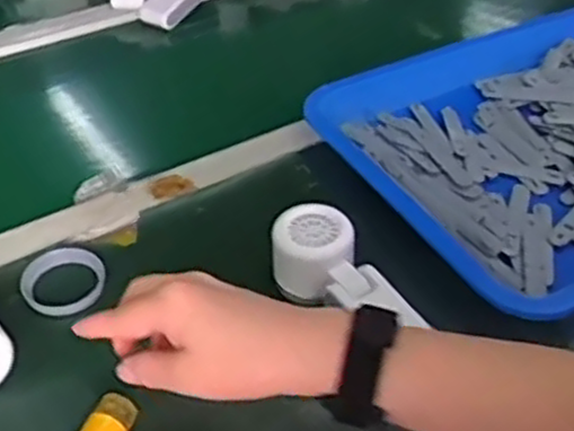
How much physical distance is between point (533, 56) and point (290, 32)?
45.6cm

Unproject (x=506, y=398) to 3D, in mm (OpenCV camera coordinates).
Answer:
(107, 89, 385)

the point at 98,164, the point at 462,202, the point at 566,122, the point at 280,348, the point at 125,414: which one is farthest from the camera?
the point at 98,164

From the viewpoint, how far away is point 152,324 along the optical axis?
0.426 meters

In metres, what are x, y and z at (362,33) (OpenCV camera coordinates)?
(0.112, -0.268, 1.173)

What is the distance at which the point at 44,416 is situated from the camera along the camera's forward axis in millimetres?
528

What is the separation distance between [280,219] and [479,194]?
0.178 m

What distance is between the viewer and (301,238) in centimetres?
56.7

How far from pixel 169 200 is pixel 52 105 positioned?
0.383 m

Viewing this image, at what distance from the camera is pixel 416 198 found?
2.086 ft

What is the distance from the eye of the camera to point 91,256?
0.615m

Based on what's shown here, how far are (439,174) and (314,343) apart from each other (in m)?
0.302

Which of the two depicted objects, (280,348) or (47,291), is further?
(47,291)

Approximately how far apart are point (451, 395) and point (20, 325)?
0.324 m

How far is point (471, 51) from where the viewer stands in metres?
0.815

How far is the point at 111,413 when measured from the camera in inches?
19.60

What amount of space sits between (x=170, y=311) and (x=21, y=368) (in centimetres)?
18.7

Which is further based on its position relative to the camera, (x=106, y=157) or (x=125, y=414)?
(x=106, y=157)

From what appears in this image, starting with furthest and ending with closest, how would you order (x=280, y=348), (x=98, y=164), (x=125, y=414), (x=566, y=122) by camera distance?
(x=98, y=164)
(x=566, y=122)
(x=125, y=414)
(x=280, y=348)

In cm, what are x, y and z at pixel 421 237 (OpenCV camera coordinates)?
(10.1, 1.7, 59.9)

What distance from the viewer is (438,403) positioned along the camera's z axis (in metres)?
0.396

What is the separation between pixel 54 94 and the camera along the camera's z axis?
97.1cm
